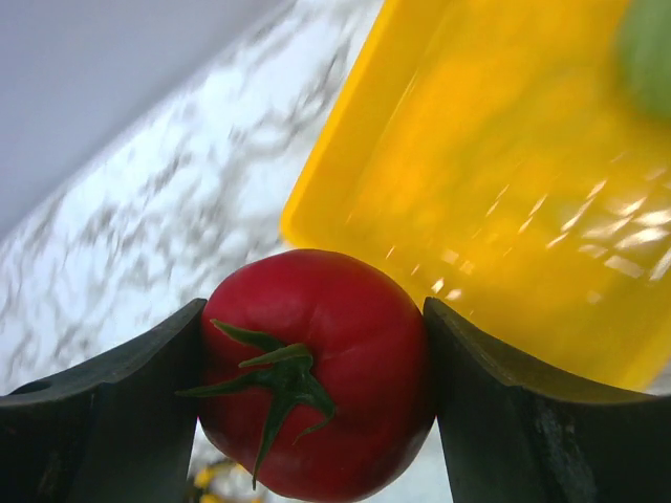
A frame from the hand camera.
Estimate the camera's range to the spot at (x=272, y=116).
Answer:
0.403 m
Estimate the camera's range to the spot at (x=310, y=311).
Answer:
0.112 m
Estimate the camera's range to the spot at (x=206, y=169).
Answer:
0.446 m
Estimate the camera's range to the red tomato @ (x=336, y=357).
Answer:
0.107 m
Estimate the camera's range to the spot at (x=393, y=389).
Answer:
0.108 m
Estimate the camera's range to the spot at (x=229, y=169).
Answer:
0.430 m
Estimate the camera's range to the spot at (x=177, y=263).
Answer:
0.467 m
Work out how far the red tomato @ (x=336, y=357) is from the spot at (x=393, y=389).
Answer:
0.017 m
